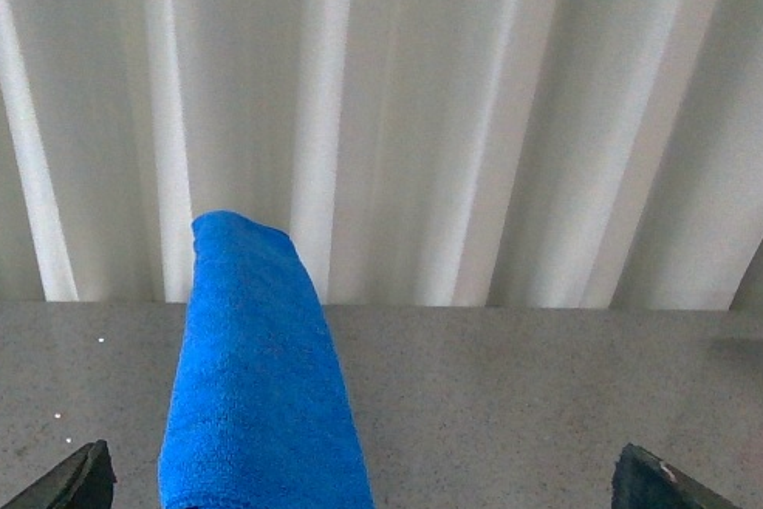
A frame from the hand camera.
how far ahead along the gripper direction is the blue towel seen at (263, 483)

Approx. 14 cm

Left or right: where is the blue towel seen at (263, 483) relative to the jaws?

Left

